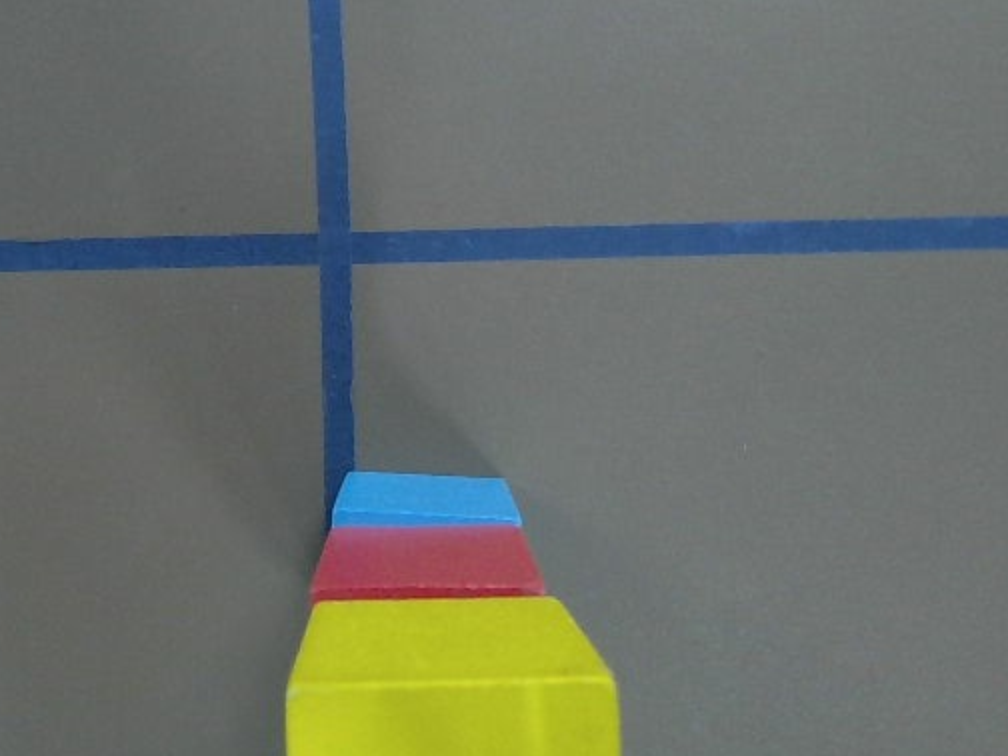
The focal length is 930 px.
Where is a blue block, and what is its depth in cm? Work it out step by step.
Pixel: (373, 497)
Edges: (336, 500), (512, 498)
Span in pixels = √((512 − 336)² + (500 − 498)²) = 176 px
Actual span ≈ 5.2 cm
Distance = focal length × actual span / span in pixels = 930 × 5.2 / 176 = 27.5 cm
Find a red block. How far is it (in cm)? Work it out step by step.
Pixel: (369, 561)
Edges: (319, 565), (533, 557)
Span in pixels = √((533 − 319)² + (565 − 557)²) = 214 px
Actual span ≈ 5.1 cm
Distance = focal length × actual span / span in pixels = 930 × 5.1 / 214 = 22.2 cm
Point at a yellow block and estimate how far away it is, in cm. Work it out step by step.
Pixel: (417, 697)
Edges: (286, 696), (614, 696)
Span in pixels = 614 − 286 = 328 px
Actual span ≈ 5.0 cm
Distance = focal length × actual span / span in pixels = 930 × 5.0 / 328 = 14.2 cm
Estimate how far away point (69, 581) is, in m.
0.302
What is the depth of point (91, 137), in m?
0.294
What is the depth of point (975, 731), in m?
0.292
